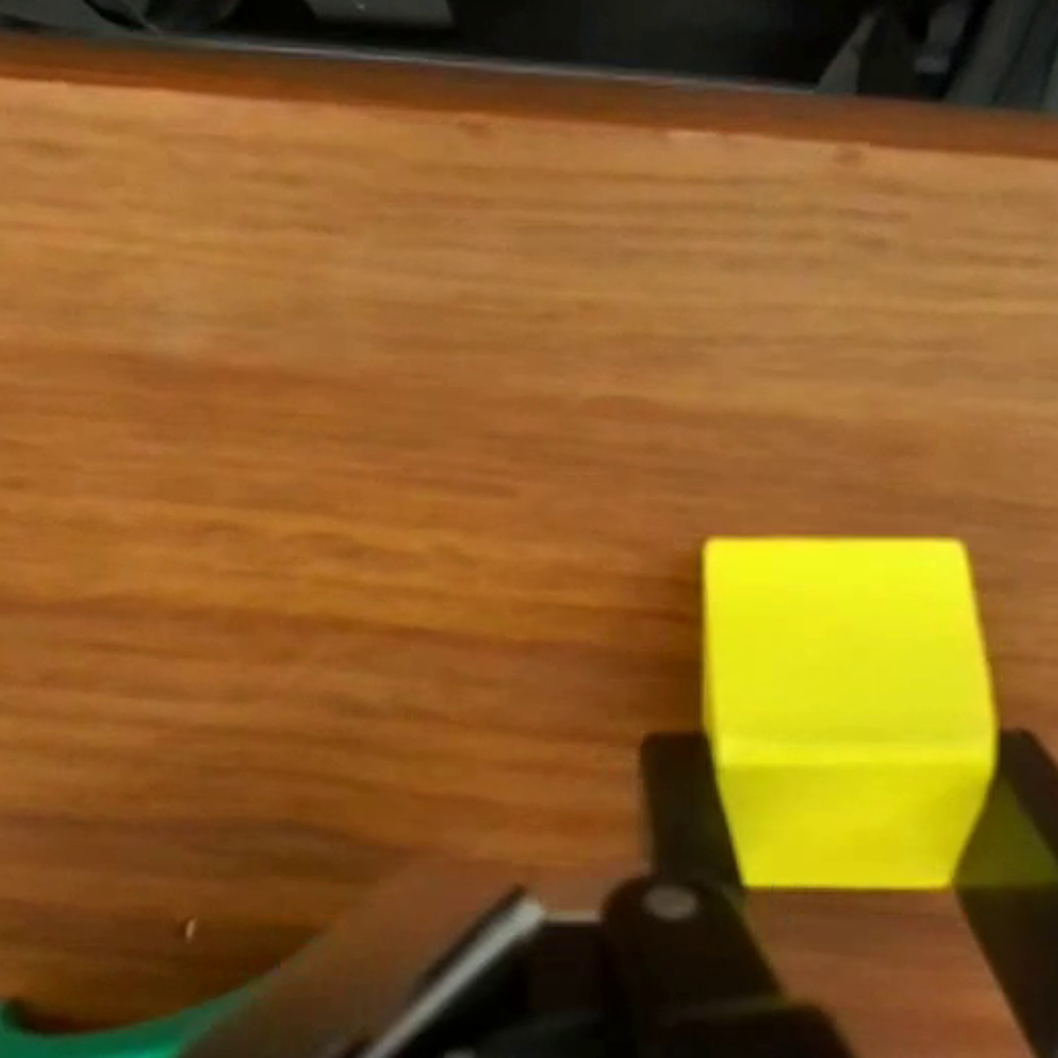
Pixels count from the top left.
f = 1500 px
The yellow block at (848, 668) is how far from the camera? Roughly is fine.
6 in
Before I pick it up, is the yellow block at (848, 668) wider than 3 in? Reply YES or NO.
NO
